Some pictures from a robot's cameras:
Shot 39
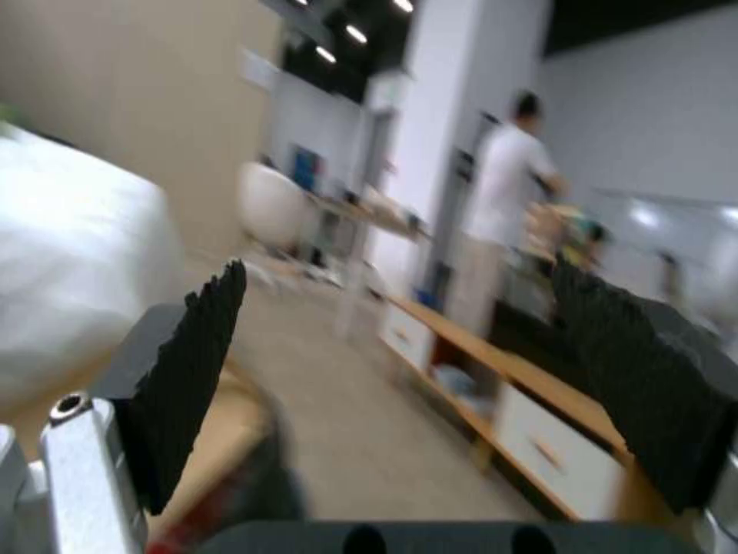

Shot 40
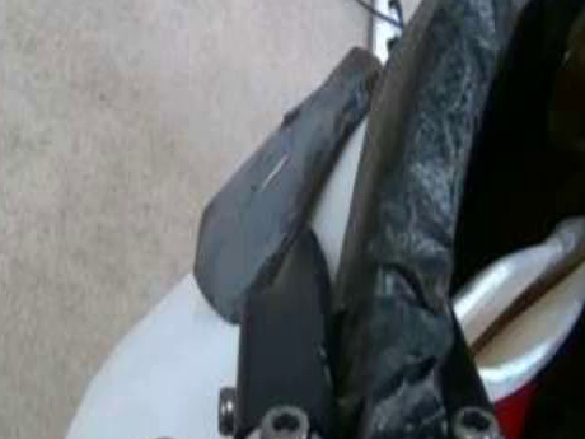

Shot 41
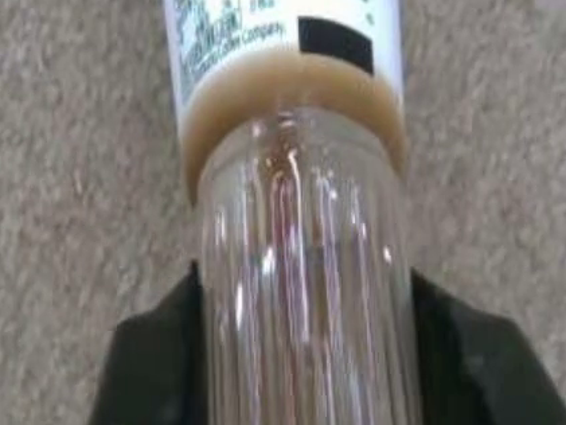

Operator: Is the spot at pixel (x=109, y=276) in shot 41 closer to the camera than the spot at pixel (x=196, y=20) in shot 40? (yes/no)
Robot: Yes
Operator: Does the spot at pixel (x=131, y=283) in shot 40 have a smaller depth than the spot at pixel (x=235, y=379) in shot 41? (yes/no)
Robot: No
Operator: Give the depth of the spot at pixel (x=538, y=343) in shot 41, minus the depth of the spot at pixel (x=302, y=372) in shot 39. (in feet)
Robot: -6 ft
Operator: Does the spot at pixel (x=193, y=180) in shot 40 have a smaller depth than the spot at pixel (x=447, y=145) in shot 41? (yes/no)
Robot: No
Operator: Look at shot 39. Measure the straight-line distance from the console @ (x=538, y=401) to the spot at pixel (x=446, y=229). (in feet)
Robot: About 9 ft
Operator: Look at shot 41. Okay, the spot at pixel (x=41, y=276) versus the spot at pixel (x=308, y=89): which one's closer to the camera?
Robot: The spot at pixel (x=308, y=89)
